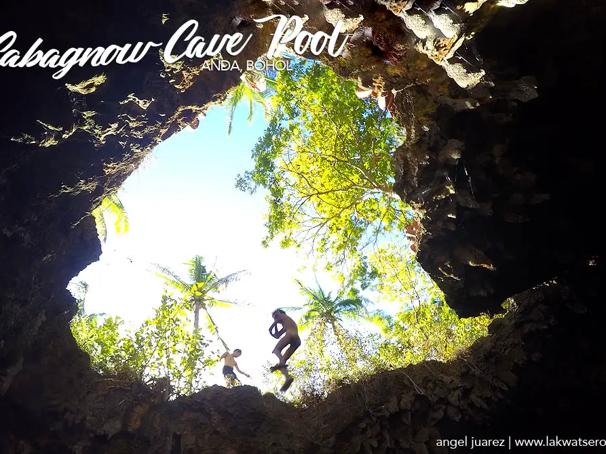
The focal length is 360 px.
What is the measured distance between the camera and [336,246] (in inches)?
440

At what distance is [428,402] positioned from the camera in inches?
220

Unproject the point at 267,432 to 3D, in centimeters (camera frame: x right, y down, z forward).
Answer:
(-58, 333, 577)

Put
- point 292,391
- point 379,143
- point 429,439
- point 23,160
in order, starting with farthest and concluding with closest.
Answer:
point 379,143 → point 292,391 → point 429,439 → point 23,160

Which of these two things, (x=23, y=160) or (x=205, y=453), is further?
(x=205, y=453)

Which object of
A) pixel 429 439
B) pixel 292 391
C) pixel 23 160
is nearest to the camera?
pixel 23 160

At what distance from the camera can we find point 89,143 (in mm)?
5025

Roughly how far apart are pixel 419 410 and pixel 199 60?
6.40 meters

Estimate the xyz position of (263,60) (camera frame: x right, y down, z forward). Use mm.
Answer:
(-936, -3962, 8488)

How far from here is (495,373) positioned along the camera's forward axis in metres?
5.49

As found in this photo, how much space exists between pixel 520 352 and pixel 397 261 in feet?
18.8

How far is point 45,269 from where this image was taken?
5.15 meters

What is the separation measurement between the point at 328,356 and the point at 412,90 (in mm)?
5371

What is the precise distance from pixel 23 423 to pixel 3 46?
198 inches

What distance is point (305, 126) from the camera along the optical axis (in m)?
10.6

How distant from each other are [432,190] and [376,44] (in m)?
2.40

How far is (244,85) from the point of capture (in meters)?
13.3

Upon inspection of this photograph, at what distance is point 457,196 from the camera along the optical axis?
17.0 feet

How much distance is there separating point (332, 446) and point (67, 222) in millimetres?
5254

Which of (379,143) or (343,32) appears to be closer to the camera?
(343,32)

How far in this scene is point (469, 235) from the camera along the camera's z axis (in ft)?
17.6

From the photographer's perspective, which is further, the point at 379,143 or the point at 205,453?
the point at 379,143

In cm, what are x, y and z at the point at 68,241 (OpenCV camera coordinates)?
(-359, 22, 546)
